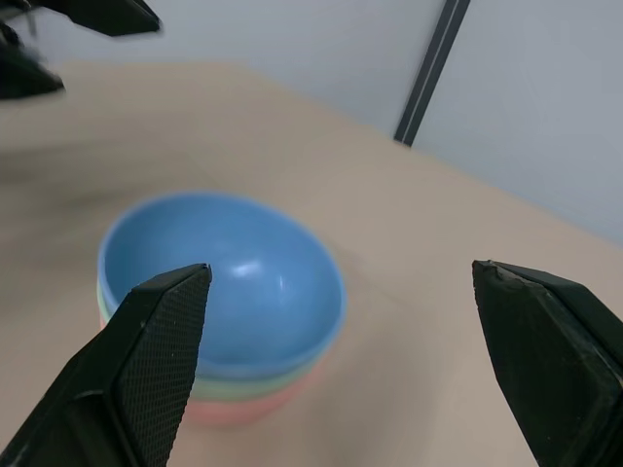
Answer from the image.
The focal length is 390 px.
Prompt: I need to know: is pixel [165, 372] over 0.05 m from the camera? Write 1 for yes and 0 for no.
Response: 1

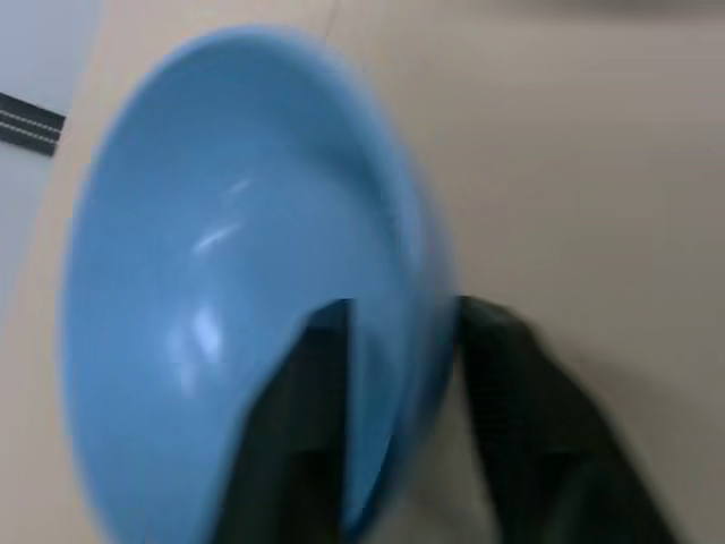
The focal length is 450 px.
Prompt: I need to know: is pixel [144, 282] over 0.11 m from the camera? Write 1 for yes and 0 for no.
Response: 1

